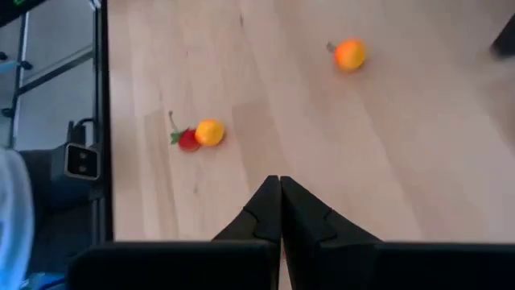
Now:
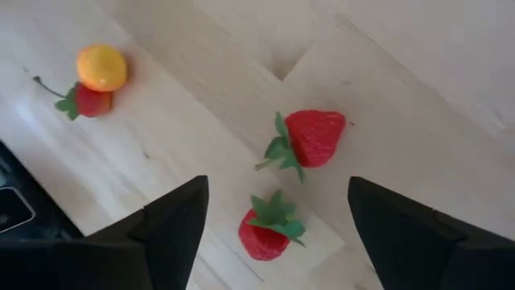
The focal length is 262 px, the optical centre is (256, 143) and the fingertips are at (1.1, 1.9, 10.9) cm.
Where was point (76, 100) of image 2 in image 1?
[182, 136]
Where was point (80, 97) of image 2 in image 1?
[185, 136]
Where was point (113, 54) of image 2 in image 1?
[219, 128]
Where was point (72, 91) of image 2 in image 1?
[184, 131]
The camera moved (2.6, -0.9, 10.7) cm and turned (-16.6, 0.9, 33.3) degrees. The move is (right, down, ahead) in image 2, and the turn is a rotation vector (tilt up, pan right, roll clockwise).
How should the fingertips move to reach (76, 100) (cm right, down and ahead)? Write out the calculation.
Match in image 1: (182, 136)
Lens distortion: small
Corrected for the turn = (182, 136) rotated by (16.6, -0.9, -33.3) degrees = (162, 107)
Disparity in x = 162 − 76 = 86 px
Pixels from centre = 162 − 256 = -94 px
Depth = (focal length × move right − pixels from centre × move ahead) / disparity = (262 × 2.6 − (-94) × 10.7) / 86 = (681.2 − (-1005.8)) / 86 = 1687 / 86 = 19.6 cm
Right of the camera = (x − centre x) × depth / focal length = (76 − 256) × 19.6 / 262 = -13.5 cm
Down from the camera = (y − centre y) × depth / focal length = (100 − 143) × 19.6 / 262 = -3.2 cm
From the fingertips = (right, down, depth) − fingertips = (-13.5, -3.2, 19.6) − (1.1, 1.9, 10.9) = (-14.6, -5.1, 8.7) cm
Is that point where the fingertips would close? no
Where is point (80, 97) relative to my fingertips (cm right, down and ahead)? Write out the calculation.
Match in image 1: (185, 136)
Lens distortion: small
Corrected for the turn = (185, 136) rotated by (16.6, -0.9, -33.3) degrees = (165, 105)
Disparity in x = 165 − 80 = 85 px
Pixels from centre = 165 − 256 = -91 px
Depth = (focal length × move right − pixels from centre × move ahead) / disparity = (262 × 2.6 − (-91) × 10.7) / 85 = (681.2 − (-973.7)) / 85 = 1654.9 / 85 = 19.5 cm
Right of the camera = (x − centre x) × depth / focal length = (80 − 256) × 19.5 / 262 = -13.1 cm
Down from the camera = (y − centre y) × depth / focal length = (97 − 143) × 19.5 / 262 = -3.4 cm
From the fingertips = (right, down, depth) − fingertips = (-13.1, -3.4, 19.5) − (1.1, 1.9, 10.9) = (-14.2, -5.3, 8.6) cm
Is that point where the fingertips would close? no
